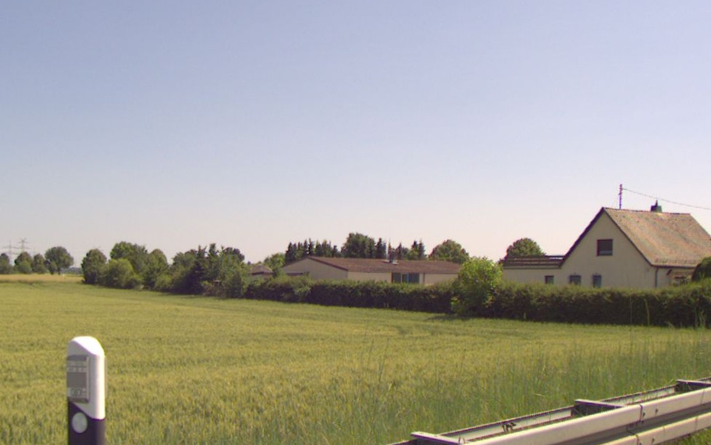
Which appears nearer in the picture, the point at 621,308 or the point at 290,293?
the point at 621,308

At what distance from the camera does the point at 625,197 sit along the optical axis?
219 ft

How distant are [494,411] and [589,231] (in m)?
61.1

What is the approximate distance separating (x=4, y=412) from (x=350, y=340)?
65.1ft

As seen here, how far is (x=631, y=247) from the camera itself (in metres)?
63.5

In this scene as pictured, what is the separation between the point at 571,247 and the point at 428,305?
15.9 metres

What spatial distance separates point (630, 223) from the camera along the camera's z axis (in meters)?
64.0

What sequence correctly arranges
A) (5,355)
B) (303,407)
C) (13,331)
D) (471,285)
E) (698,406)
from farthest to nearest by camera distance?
1. (471,285)
2. (13,331)
3. (5,355)
4. (303,407)
5. (698,406)

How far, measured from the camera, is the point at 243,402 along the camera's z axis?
12.0 metres

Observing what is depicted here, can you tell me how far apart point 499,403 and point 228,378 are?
8.19 meters

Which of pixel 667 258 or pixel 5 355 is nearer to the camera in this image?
pixel 5 355

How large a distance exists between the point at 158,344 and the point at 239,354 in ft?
11.5

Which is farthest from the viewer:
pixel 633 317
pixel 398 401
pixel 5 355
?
pixel 633 317

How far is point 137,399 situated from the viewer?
11.3 metres

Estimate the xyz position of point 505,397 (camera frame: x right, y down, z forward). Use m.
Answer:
(1.46, 1.69, 8.03)

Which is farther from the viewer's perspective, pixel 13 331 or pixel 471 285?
pixel 471 285

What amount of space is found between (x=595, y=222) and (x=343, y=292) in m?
20.4

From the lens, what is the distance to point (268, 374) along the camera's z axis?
50.9ft

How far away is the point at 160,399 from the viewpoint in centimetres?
1147

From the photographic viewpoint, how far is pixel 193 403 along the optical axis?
11384 millimetres

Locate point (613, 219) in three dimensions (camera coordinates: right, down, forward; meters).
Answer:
(19.48, 0.00, 64.87)

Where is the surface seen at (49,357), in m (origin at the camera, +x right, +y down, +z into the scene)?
(-8.34, 3.54, 20.02)

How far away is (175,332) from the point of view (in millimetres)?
30497
